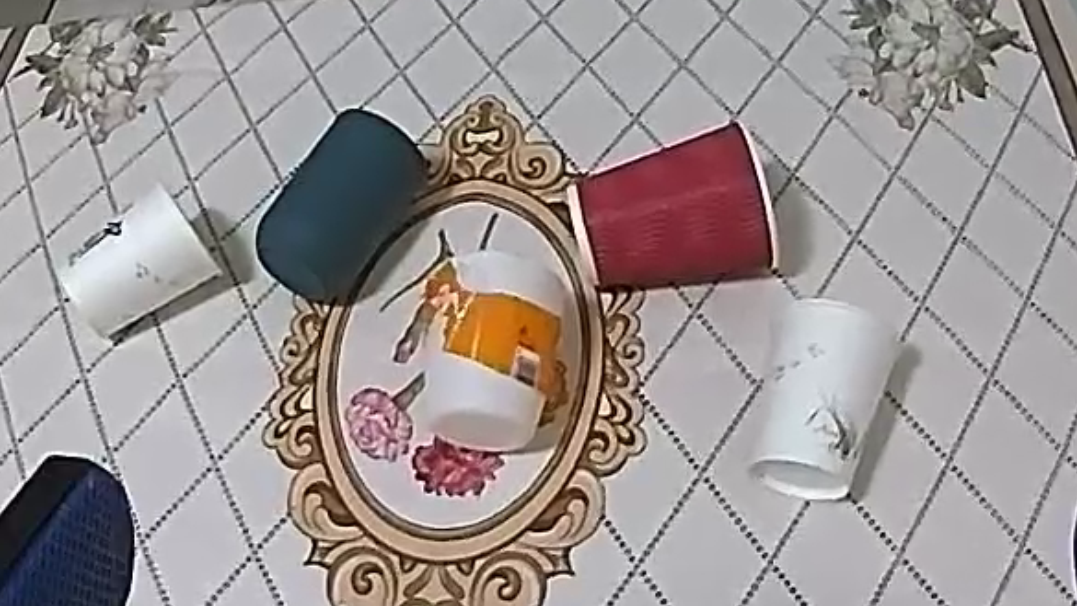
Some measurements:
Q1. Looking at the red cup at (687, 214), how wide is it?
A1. 11 centimeters

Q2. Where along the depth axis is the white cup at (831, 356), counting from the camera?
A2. 57 centimeters

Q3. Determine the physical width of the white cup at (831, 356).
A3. 6 centimeters

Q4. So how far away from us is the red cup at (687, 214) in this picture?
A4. 64 centimeters

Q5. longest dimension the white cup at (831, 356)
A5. 10 centimeters

